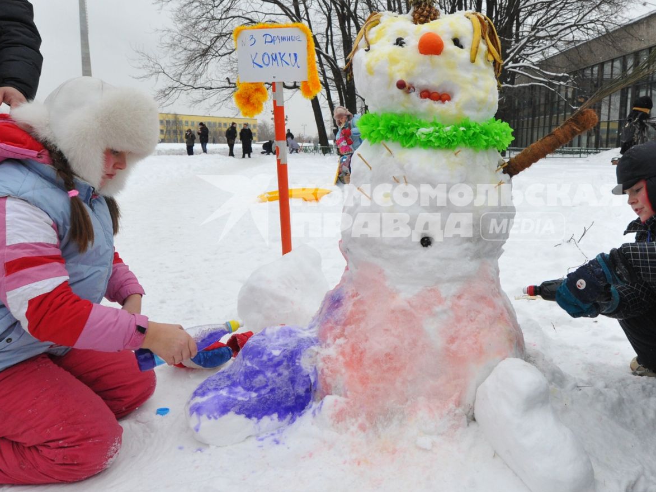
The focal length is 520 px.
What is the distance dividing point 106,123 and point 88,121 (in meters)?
0.05

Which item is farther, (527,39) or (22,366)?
(527,39)

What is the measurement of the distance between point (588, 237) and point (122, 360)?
4.57 meters

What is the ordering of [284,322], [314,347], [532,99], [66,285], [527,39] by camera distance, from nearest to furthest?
[66,285] → [314,347] → [284,322] → [527,39] → [532,99]

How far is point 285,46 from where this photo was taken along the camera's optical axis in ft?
13.4

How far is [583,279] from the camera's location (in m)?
1.79

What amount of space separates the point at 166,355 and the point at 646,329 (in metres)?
2.01

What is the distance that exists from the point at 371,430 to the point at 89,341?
0.94 metres

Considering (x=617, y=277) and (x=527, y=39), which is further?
(x=527, y=39)

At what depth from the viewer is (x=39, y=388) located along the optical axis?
1.91 metres

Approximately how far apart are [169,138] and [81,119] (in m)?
51.3

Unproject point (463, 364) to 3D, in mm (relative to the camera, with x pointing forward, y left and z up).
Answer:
(1819, -486, -419)

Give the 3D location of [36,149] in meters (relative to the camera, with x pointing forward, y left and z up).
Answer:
(1.80, 0.91, 0.31)

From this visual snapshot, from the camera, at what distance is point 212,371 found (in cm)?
259

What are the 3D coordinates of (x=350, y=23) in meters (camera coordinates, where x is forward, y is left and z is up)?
(17.29, -0.79, 7.56)

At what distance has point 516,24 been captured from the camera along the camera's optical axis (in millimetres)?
15222

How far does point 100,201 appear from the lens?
2.04 meters

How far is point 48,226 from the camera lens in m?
1.75

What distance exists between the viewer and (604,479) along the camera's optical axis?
1594 millimetres

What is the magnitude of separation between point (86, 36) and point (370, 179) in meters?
13.0

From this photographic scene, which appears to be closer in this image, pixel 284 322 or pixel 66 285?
pixel 66 285

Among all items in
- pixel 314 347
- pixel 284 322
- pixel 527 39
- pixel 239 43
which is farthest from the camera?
pixel 527 39

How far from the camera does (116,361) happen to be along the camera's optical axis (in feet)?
7.66
